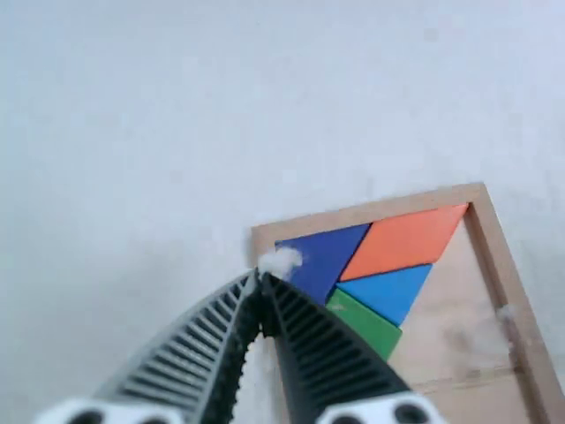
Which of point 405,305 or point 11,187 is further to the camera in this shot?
point 11,187

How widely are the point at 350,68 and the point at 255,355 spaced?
0.539ft

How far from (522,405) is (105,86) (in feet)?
0.903

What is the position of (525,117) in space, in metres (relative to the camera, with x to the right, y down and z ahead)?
(0.129, -0.052, 0.213)

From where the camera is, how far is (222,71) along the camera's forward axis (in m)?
0.237

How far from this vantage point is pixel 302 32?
239 mm

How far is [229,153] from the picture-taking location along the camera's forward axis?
22.2cm

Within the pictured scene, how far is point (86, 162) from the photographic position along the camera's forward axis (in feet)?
0.747

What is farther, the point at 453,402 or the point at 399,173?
the point at 399,173

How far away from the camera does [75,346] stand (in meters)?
0.200

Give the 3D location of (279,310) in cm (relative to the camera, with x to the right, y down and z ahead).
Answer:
(-0.1, 2.6, 10.9)

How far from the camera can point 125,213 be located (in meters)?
0.217

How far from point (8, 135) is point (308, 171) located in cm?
18.1

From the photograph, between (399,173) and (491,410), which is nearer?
(491,410)

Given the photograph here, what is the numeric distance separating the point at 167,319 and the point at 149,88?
0.441ft

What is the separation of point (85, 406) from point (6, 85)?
252mm

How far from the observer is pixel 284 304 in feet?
0.371

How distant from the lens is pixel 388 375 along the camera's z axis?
8.5 centimetres

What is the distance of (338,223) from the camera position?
0.672 feet

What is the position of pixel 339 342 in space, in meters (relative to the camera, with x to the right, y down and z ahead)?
(0.013, 0.030, 0.095)

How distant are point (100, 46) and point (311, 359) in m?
0.244
